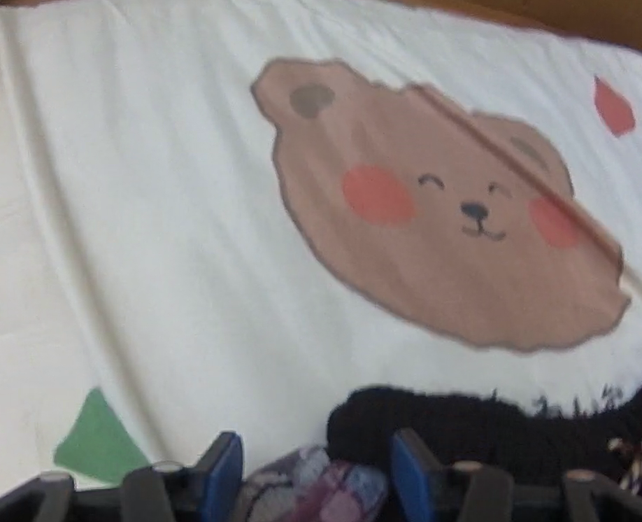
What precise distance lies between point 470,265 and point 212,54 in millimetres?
188

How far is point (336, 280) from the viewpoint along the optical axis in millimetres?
226

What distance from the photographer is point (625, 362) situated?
24.7 cm

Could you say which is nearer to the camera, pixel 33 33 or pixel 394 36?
pixel 33 33

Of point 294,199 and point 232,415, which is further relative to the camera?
point 294,199

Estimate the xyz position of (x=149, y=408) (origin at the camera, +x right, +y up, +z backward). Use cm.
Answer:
(-6.2, -5.2, -17.6)

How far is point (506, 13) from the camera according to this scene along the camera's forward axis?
477 millimetres

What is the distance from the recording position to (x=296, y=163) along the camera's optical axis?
0.255 metres

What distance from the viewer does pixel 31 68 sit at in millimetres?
244

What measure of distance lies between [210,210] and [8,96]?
5.19 inches

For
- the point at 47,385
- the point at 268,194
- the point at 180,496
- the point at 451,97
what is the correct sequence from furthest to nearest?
the point at 451,97 → the point at 268,194 → the point at 47,385 → the point at 180,496

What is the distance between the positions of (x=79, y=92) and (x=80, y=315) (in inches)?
5.13

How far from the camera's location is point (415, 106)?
0.306 m

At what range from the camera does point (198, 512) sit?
9.4 cm

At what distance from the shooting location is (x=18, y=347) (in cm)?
17.1

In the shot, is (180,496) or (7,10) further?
(7,10)

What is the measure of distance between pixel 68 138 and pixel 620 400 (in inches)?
12.12

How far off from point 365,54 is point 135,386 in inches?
9.89

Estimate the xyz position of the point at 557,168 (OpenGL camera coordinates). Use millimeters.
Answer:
(157, 65, -319)

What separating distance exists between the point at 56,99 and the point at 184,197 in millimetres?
96

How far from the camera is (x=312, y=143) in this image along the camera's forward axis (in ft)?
0.871

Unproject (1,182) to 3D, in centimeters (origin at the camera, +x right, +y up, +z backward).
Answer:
(-14.4, 4.0, -20.3)

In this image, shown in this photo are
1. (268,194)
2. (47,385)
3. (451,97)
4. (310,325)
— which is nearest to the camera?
(47,385)
